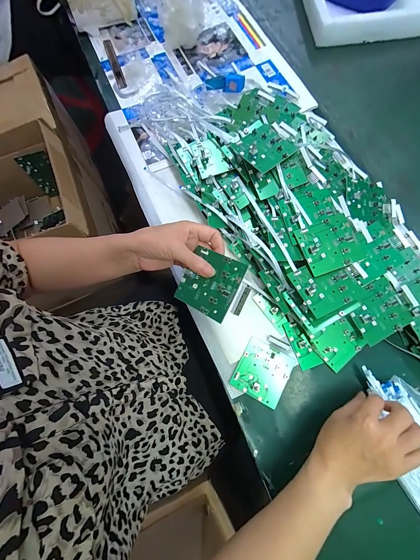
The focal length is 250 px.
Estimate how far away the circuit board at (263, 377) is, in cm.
37.8
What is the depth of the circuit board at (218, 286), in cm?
30.7
